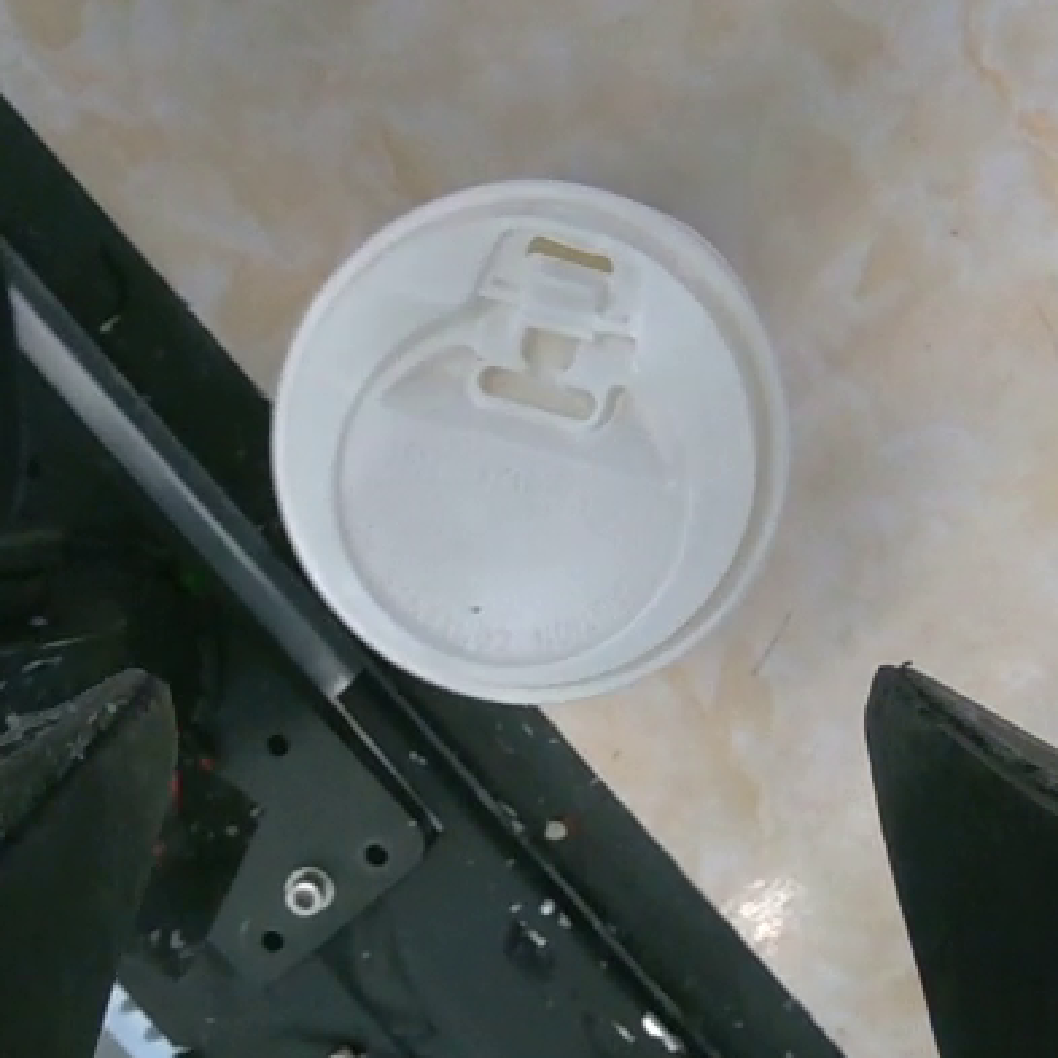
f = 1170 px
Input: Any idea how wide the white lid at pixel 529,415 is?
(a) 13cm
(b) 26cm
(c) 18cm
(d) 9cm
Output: (d) 9cm
